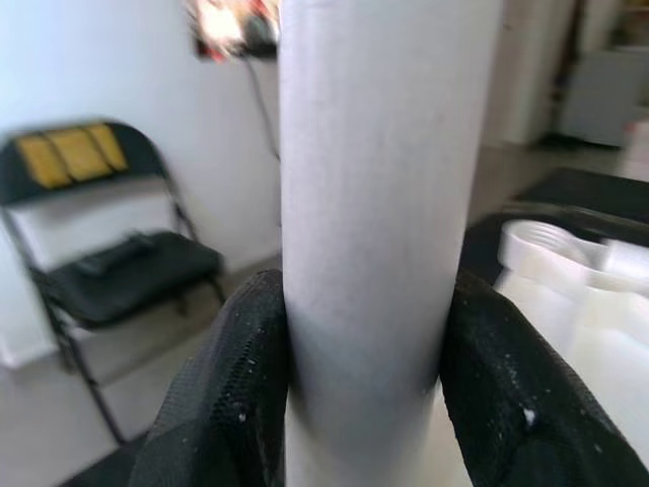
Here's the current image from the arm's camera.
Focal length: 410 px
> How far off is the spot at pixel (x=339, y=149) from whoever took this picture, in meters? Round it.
about 0.06 m
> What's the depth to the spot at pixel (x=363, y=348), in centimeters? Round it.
about 7 cm
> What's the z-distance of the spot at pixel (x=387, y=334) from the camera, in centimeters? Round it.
about 7 cm
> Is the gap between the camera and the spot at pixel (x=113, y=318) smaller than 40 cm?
no
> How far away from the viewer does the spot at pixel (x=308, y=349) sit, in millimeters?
about 76 mm
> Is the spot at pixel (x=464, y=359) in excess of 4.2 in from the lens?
no
